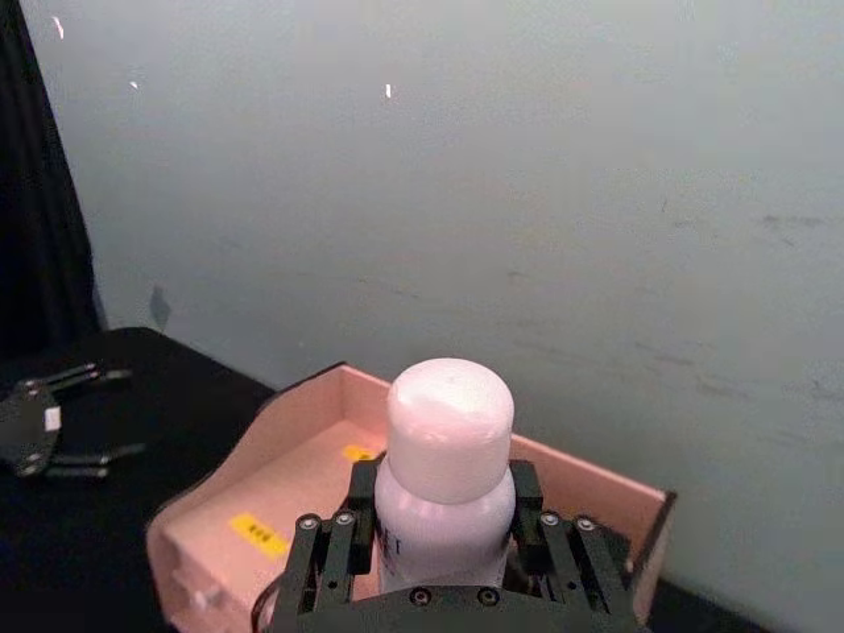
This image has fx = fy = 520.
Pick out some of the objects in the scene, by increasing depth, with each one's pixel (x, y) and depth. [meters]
pink storage box: [216, 545]; 0.333 m
black curtain: [46, 276]; 0.869 m

